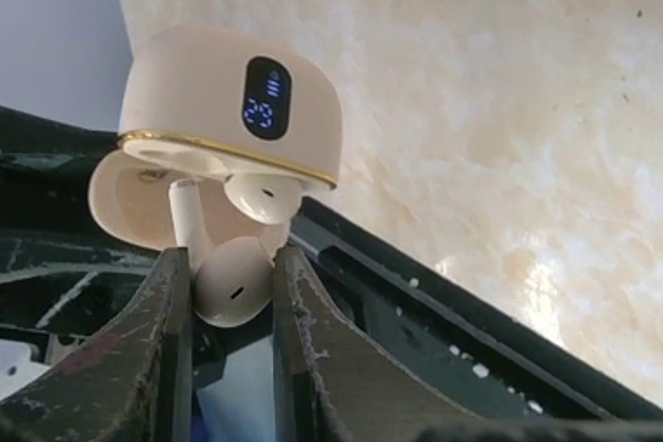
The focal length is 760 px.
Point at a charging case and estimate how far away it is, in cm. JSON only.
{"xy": [230, 108], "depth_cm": 15.7}
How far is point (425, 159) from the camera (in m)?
0.35
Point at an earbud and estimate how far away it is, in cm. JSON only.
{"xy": [261, 194], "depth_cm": 15.8}
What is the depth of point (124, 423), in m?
0.07
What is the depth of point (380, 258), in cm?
42.9
